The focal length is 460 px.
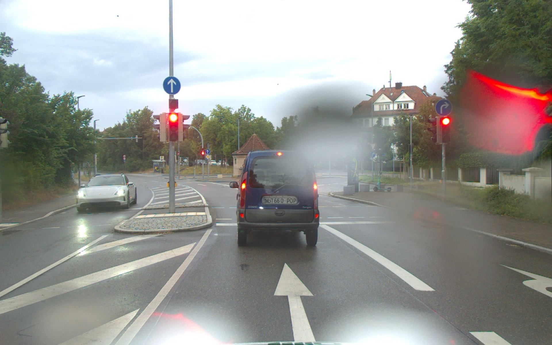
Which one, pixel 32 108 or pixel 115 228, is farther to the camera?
pixel 32 108

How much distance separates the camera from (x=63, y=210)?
62.0 ft

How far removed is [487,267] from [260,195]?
13.3 ft

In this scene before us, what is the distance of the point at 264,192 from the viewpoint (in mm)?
8728

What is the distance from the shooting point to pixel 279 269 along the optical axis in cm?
864

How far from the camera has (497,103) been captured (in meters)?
17.2

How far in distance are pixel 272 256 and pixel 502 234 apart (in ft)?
17.9

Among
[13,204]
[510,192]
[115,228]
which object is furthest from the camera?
[13,204]

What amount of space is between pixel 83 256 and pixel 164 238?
6.57ft

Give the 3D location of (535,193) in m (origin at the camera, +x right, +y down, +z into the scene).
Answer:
(7.94, 0.72, 14.44)

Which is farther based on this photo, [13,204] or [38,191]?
[38,191]

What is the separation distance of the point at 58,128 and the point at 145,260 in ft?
69.1

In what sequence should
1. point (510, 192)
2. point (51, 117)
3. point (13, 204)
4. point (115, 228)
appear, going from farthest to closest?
1. point (51, 117)
2. point (13, 204)
3. point (510, 192)
4. point (115, 228)

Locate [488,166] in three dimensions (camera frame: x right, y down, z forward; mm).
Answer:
(17231, -216, 38505)

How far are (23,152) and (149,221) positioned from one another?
15.2 meters

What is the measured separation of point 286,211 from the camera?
8.74 m

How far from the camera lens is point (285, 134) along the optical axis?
79.8 m

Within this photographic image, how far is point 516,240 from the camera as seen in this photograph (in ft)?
31.5

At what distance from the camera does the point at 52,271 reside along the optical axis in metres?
7.37

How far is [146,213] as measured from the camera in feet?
53.0

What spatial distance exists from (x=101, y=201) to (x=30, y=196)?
28.1ft

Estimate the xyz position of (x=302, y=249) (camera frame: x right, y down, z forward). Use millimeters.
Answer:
(401, 1437, 8706)

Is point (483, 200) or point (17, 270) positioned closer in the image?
point (17, 270)
